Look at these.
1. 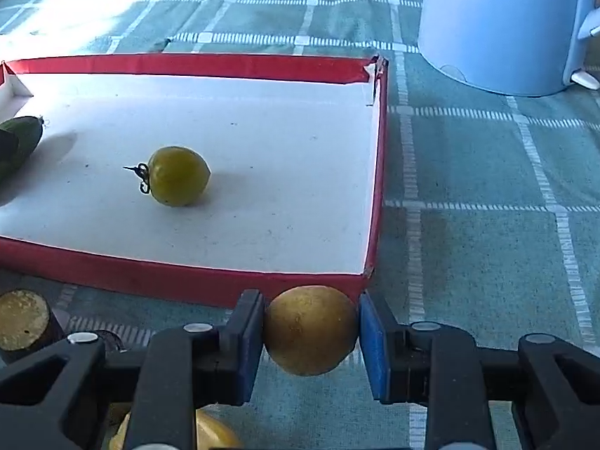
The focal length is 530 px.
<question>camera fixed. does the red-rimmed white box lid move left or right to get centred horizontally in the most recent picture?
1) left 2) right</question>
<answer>2</answer>
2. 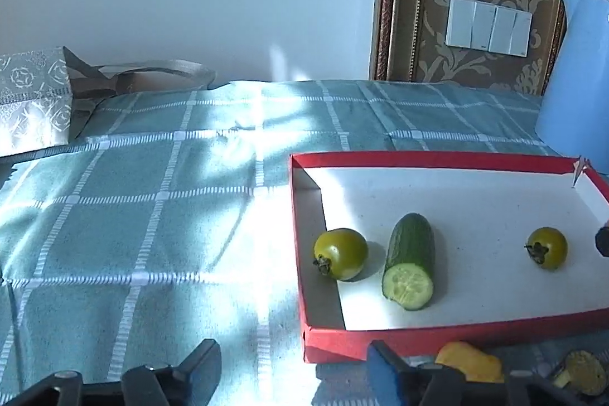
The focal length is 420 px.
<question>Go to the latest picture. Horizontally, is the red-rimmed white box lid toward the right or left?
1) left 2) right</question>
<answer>2</answer>
